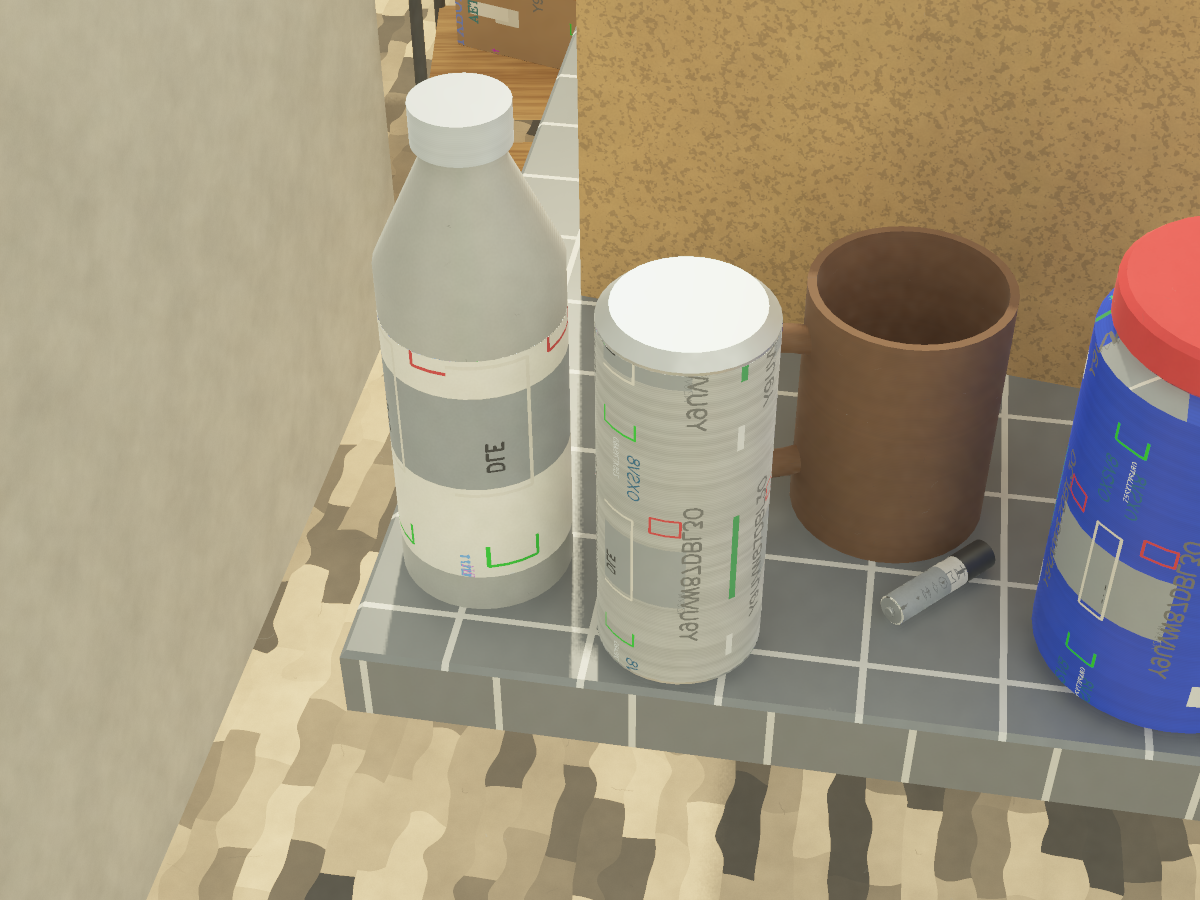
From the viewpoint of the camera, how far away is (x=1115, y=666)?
547mm

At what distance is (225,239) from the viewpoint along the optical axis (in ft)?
4.589

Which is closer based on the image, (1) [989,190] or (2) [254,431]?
(1) [989,190]

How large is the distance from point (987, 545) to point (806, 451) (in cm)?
6.8

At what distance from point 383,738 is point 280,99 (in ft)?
1.752

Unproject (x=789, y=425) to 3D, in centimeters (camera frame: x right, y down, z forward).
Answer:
(7.0, -0.9, 67.3)

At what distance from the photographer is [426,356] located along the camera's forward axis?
1.759 ft

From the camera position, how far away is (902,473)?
0.591 metres

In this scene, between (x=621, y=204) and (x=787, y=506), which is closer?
(x=787, y=506)

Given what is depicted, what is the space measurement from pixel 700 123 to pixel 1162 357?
0.774 feet

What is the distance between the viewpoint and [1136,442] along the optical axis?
1.633 ft

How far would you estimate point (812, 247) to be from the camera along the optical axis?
0.685 m

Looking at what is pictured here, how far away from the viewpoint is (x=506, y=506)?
1.884ft

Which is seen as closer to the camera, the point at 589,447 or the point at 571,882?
the point at 589,447

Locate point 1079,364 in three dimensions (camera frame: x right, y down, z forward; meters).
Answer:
(0.180, -0.032, 0.681)

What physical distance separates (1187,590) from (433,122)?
0.822 feet

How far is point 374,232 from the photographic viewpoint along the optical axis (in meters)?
1.821
